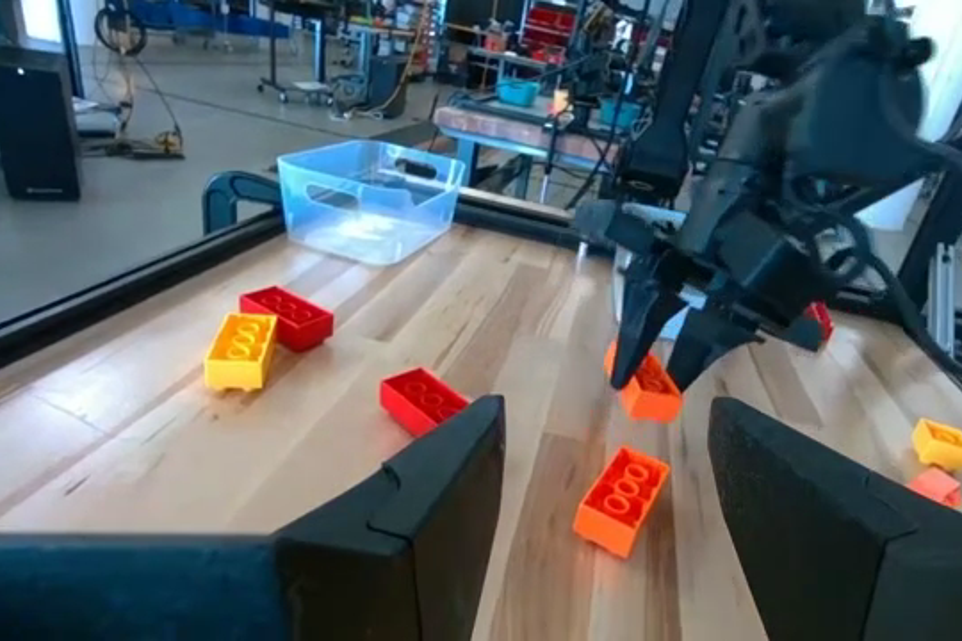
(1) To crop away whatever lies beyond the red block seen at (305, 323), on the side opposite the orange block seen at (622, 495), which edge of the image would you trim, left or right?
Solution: Left.
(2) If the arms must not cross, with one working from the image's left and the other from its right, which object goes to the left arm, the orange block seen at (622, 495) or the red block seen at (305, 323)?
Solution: The red block.
